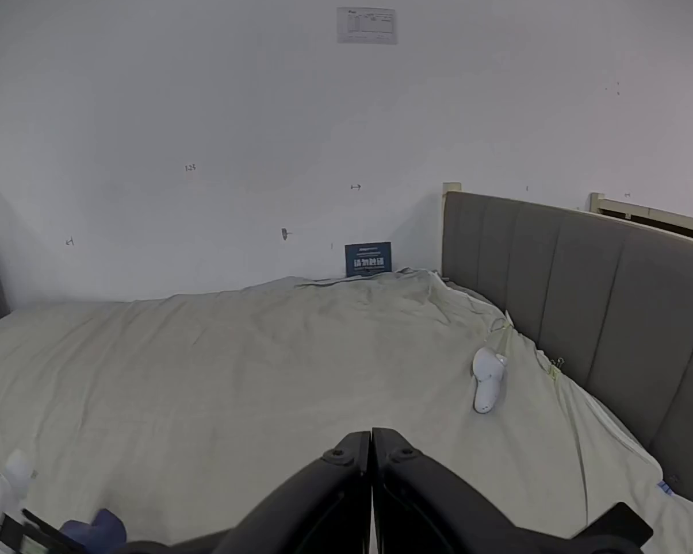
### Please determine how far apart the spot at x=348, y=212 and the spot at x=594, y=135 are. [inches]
49.8 in

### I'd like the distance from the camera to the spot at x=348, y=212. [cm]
121.2 cm

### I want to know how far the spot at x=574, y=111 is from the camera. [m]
1.145 m

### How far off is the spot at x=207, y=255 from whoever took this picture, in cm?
119.8 cm

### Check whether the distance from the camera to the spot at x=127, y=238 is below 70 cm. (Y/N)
N

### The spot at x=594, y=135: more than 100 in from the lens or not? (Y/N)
N

